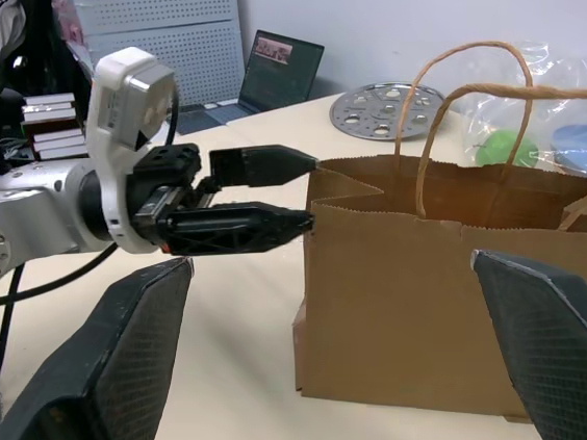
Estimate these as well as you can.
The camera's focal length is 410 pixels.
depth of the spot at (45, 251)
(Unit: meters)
approx. 0.260 meters
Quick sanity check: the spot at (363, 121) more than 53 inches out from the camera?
no
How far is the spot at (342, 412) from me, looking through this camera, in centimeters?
approx. 30.4 centimeters
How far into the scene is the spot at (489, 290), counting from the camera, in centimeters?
approx. 9.7 centimeters
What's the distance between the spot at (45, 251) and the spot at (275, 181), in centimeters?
approx. 15.8 centimeters
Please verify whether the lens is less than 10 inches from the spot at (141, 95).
yes
